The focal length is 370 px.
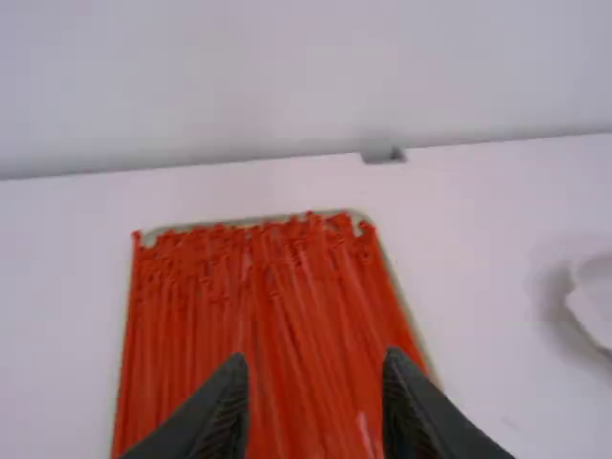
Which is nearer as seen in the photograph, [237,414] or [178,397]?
[237,414]

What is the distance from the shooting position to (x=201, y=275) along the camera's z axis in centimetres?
36.9

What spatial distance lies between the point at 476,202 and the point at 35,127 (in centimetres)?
54.9

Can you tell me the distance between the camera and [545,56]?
20.53 inches

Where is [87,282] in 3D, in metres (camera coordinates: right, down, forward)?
(-0.223, 0.049, 0.364)

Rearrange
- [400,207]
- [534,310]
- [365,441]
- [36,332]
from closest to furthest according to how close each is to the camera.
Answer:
[365,441], [36,332], [534,310], [400,207]

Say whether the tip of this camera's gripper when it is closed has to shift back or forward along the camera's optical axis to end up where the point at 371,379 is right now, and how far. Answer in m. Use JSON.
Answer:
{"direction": "forward", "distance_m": 0.221}

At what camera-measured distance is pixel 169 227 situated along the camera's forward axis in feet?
1.350

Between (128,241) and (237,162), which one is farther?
(237,162)

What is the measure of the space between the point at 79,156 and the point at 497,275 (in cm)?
52.5

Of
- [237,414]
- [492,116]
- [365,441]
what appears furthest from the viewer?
[492,116]

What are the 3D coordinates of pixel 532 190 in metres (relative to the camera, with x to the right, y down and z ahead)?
(0.305, -0.059, 0.518)

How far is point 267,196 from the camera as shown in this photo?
1.532 feet

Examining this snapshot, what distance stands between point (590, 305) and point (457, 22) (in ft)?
1.168

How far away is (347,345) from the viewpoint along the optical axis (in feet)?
1.087

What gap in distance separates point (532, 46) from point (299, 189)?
375mm

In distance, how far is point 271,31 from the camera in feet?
1.364

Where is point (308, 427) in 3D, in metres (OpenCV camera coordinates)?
(-0.005, 0.150, 0.287)

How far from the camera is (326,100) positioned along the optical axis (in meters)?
0.493

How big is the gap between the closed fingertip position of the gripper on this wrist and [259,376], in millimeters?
236

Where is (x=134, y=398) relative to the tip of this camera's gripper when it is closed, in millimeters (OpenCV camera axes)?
(-141, 94, 194)

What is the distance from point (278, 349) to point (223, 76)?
31.8 cm

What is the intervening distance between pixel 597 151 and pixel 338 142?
42.8 centimetres

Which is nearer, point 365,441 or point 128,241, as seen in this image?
point 365,441

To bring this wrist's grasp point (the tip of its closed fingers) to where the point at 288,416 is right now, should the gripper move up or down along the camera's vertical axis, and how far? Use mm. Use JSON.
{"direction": "down", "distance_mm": 109}

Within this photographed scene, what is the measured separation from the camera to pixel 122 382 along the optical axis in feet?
0.969

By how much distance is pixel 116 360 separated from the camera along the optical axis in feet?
1.029
